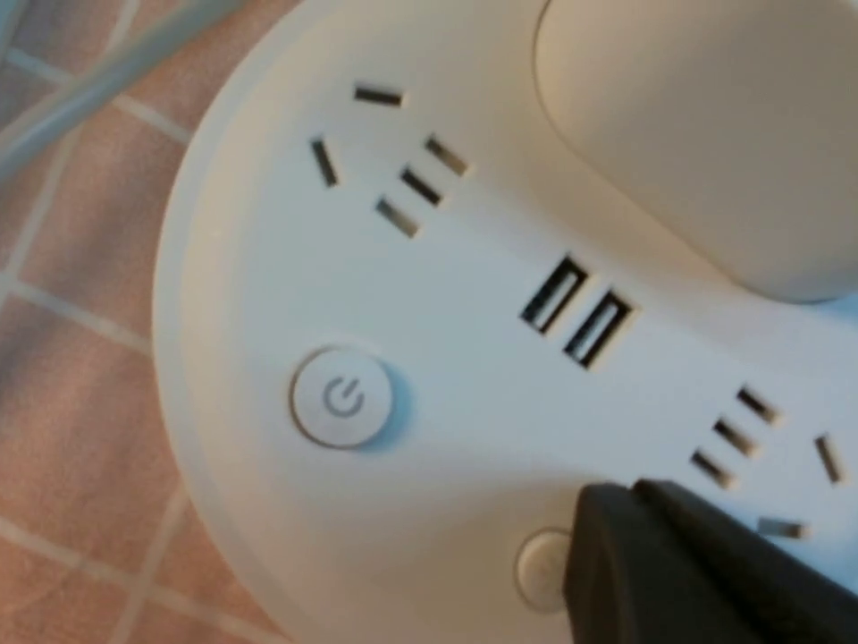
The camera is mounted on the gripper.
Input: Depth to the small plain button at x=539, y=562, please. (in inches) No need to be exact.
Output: 5 inches, roughly.
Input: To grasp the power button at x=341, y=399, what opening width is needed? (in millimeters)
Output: Around 15 millimeters, I'd say.
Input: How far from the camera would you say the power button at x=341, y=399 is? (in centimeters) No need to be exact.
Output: Around 12 centimeters.
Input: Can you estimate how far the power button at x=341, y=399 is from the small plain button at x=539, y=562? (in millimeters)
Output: Just about 38 millimeters.
